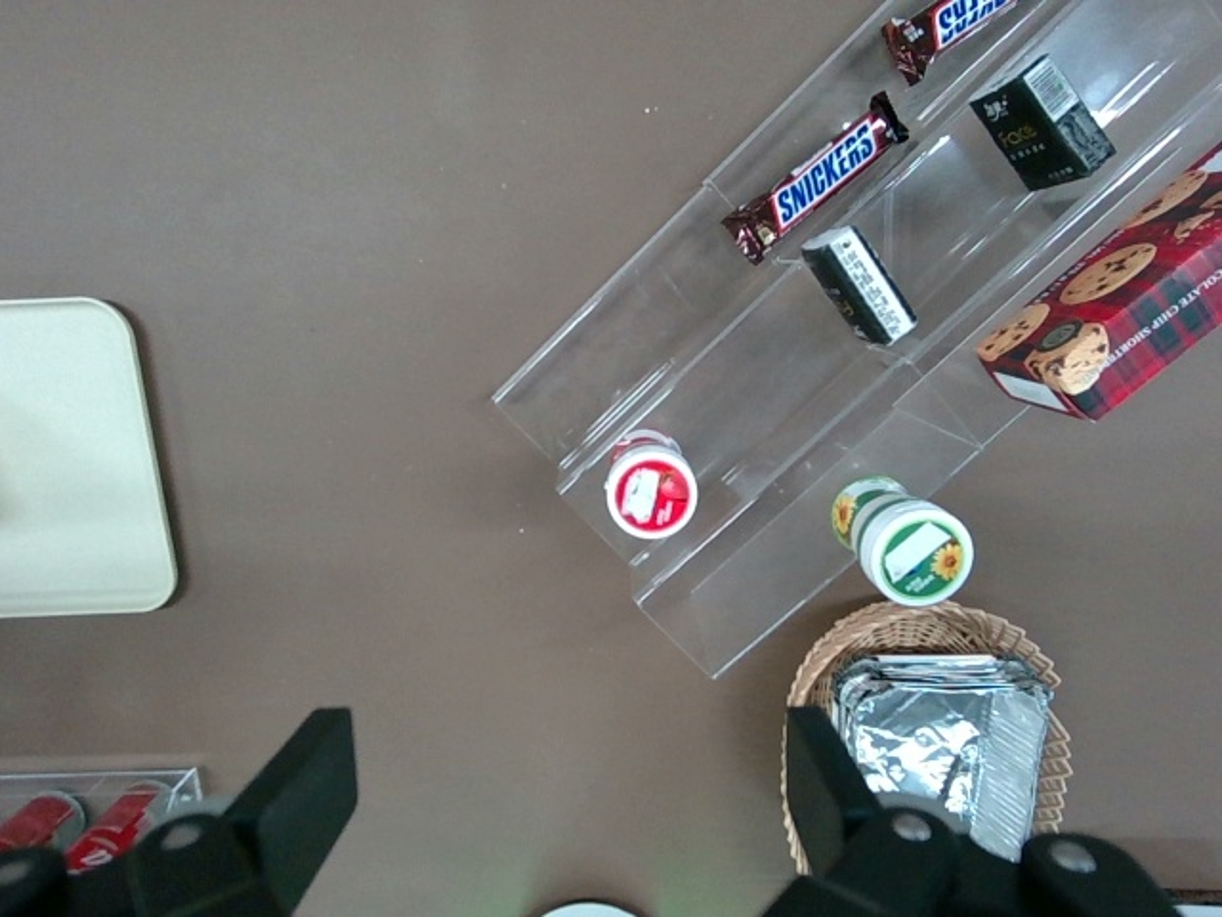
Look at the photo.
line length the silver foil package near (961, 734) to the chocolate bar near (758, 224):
16.3 inches
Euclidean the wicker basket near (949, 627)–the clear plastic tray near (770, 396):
9.4 inches
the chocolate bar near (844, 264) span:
2.7 inches
